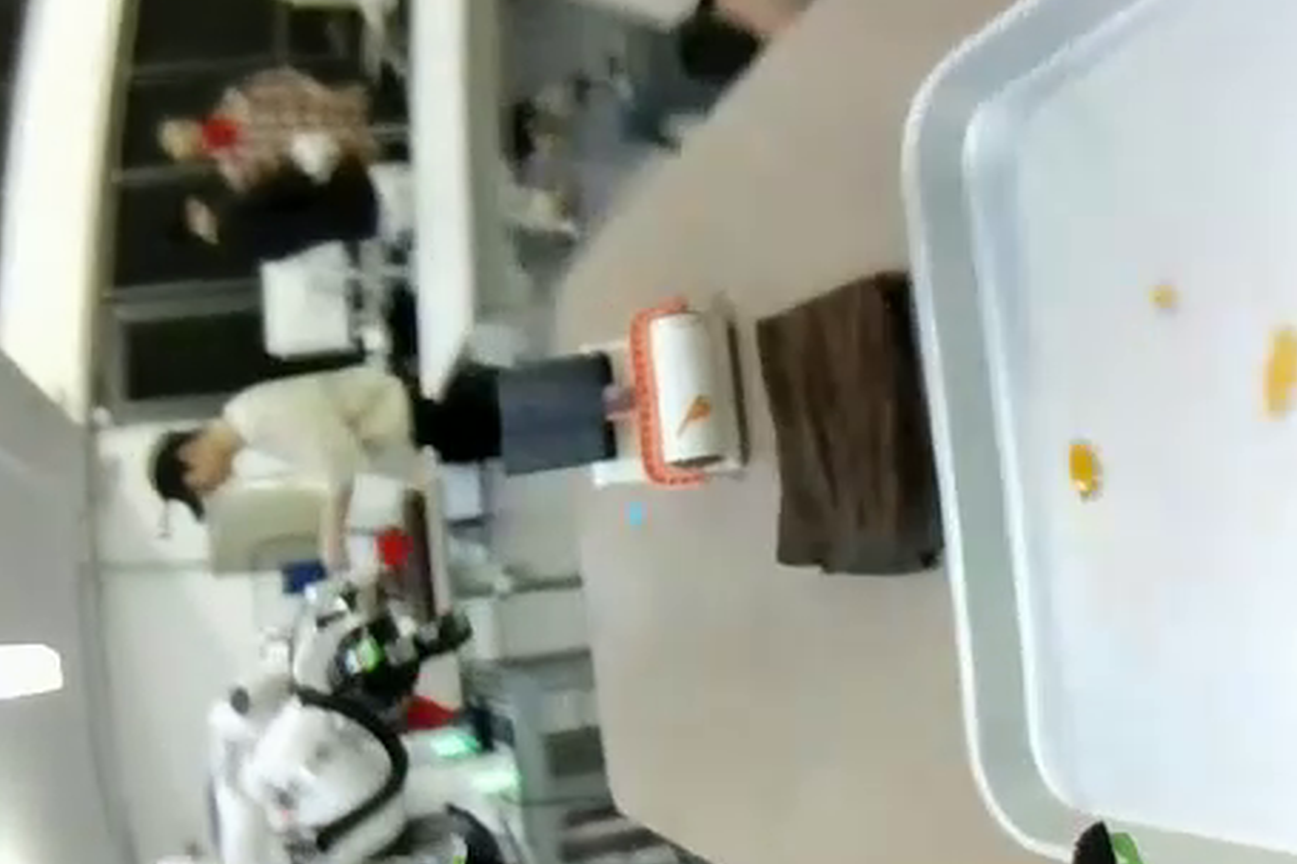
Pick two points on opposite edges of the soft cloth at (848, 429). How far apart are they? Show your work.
Physical size ≈ 16.2 cm
Opposite edges: (835, 288), (862, 572)
Apparent size = √((862 - 835)² + (572 - 288)²) = 285 px
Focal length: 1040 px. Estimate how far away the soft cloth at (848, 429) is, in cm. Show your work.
Depth = focal length × physical size / apparent size = 1040 × 16.2 / 285 = 59.1 cm
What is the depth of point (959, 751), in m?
0.535
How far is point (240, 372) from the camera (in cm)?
540.0
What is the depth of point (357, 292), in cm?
477.6
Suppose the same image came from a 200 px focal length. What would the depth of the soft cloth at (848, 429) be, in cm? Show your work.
Depth = focal length × physical size / apparent size = 200 × 16.2 / 285 = 11.4 cm
